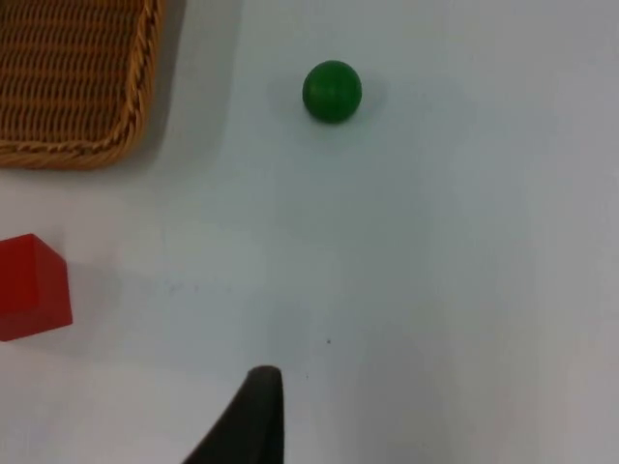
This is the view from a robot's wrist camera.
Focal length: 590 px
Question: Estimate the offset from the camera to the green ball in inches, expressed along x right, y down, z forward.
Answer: (0.7, -4.6, 16.6)

